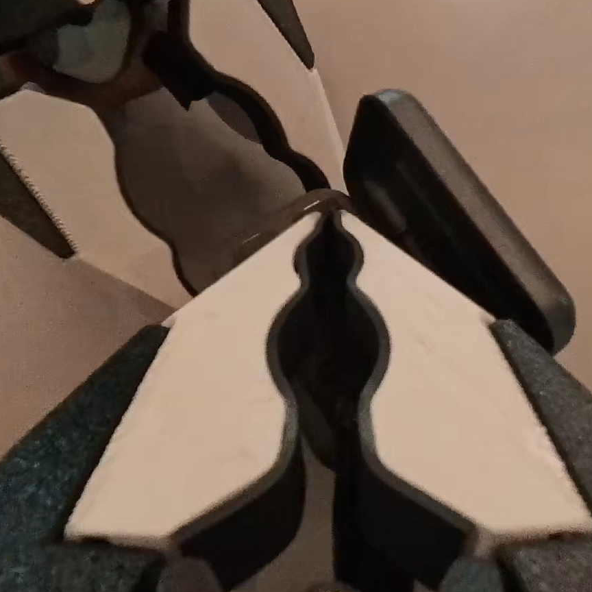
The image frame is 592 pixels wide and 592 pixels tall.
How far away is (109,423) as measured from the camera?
0.08 m

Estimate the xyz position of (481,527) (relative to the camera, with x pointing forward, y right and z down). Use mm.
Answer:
(64, 22, 27)

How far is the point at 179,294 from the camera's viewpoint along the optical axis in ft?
0.55

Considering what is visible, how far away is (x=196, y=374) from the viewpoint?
0.286 feet

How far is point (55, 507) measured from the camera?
7.0 centimetres

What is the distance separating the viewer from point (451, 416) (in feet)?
0.25

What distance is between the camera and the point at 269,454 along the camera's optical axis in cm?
7.4

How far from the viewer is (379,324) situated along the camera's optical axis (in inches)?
3.76

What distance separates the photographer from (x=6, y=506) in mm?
70

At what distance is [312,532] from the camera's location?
18.7 centimetres
